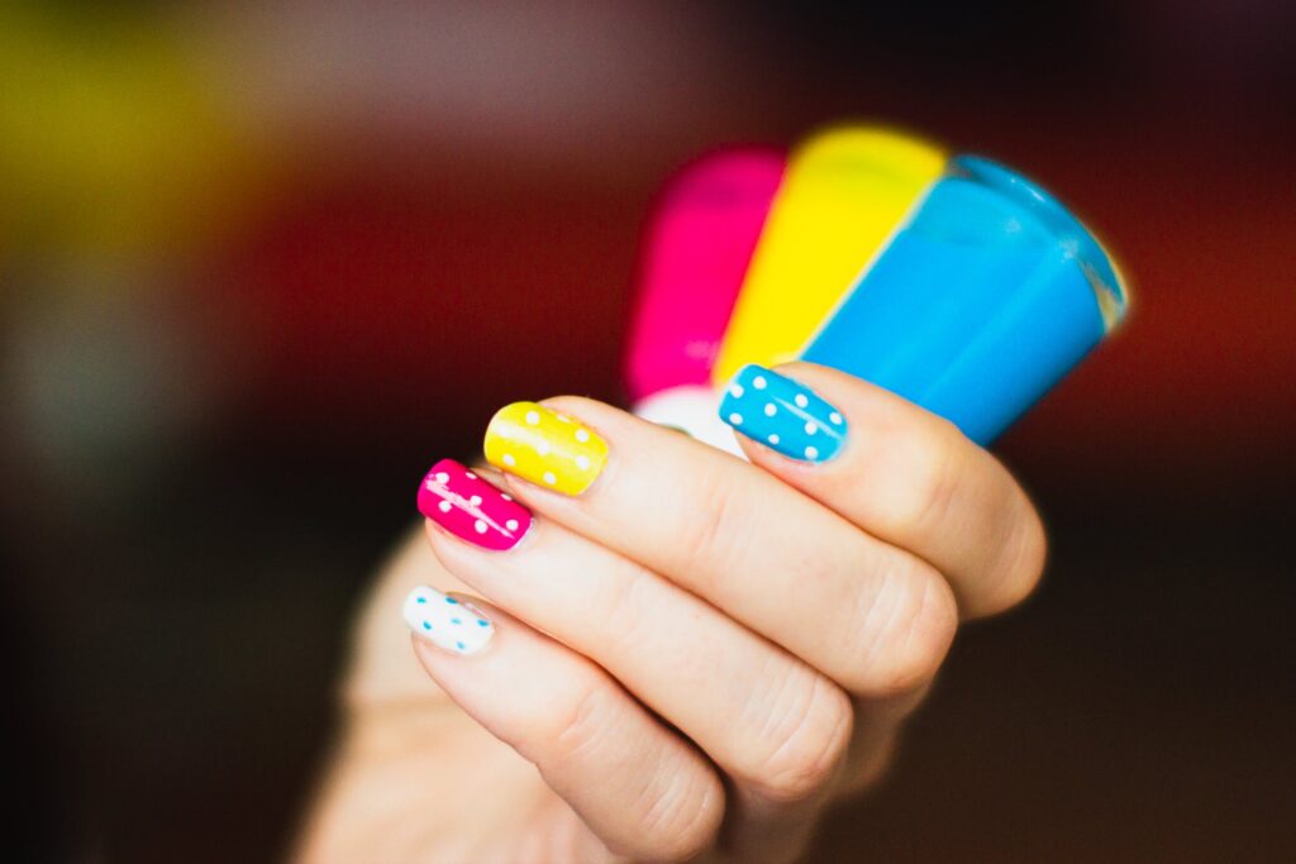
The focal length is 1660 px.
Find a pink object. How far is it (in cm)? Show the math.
Location: (696, 265)
Endpoints: (637, 399), (743, 148)
Size in the image = √((743 − 637)² + (399 − 148)²) = 272 px
Real size ≈ 3.4 cm
Depth = focal length × real size / size in the image = 1660 × 3.4 / 272 = 20.8 cm
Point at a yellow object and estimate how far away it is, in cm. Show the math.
Location: (823, 238)
Endpoints: (719, 383), (899, 132)
Size in the image = √((899 − 719)² + (383 − 132)²) = 309 px
Real size ≈ 3.6 cm
Depth = focal length × real size / size in the image = 1660 × 3.6 / 309 = 19.3 cm
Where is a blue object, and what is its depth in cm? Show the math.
Location: (976, 301)
Endpoints: (844, 371), (1090, 235)
Size in the image = √((1090 − 844)² + (371 − 235)²) = 281 px
Real size ≈ 3.0 cm
Depth = focal length × real size / size in the image = 1660 × 3.0 / 281 = 17.7 cm
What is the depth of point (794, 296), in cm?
19.4
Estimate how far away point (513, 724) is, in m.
0.168
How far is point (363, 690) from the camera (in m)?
0.253
